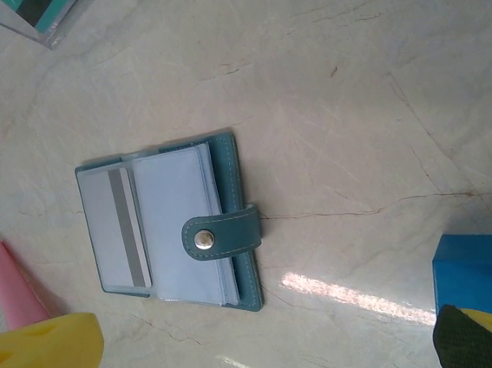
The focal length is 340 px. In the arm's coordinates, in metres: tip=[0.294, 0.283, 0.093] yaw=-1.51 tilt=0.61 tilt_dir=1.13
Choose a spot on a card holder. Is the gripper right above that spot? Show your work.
Card holder: pixel (169, 230)
Going straight down, the gripper lands at: (359, 246)
Gap right in the image ≈ -0.119 m
Gap up in the image ≈ -0.006 m, after correcting for the viewing angle (in raw pixels, the point is above the landing spot)
Image right, in the arm's axes = (cos(yaw), sin(yaw)) = (cos(-1.51), sin(-1.51)) = (0.061, -0.998)
Image up, in the arm's axes = (-sin(yaw), cos(yaw)) = (0.998, 0.061)
Move = gap right × image right + gap up × image up = -0.119 × (0.061, -0.998) + (-0.006) × (0.998, 0.061) = (-0.013, 0.118) m
Goal = tip + move = (0.294, 0.283) + (-0.013, 0.118) = (0.281, 0.401) m
Distance to move = √((-0.013)² + 0.118²) = 0.119 m
Lined up (within 0.02 m)? 0.119 ≥ 0.02, so no
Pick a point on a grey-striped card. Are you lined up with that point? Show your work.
Grey-striped card: pixel (117, 224)
Going straight down, the gripper lands at: (359, 246)
Gap right in the image ≈ -0.172 m
Gap up in the image ≈ -0.008 m, after correcting for the viewing angle (in raw pixels, the point is above the landing spot)
Image right, in the arm's axes = (cos(yaw), sin(yaw)) = (cos(-1.51), sin(-1.51)) = (0.061, -0.998)
Image up, in the arm's axes = (-sin(yaw), cos(yaw)) = (0.998, 0.061)
Move = gap right × image right + gap up × image up = -0.172 × (0.061, -0.998) + (-0.008) × (0.998, 0.061) = (-0.018, 0.171) m
Goal = tip + move = (0.294, 0.283) + (-0.018, 0.171) = (0.276, 0.454) m
Distance to move = √((-0.018)² + 0.171²) = 0.172 m
Lined up (within 0.02 m)? 0.172 ≥ 0.02, so no
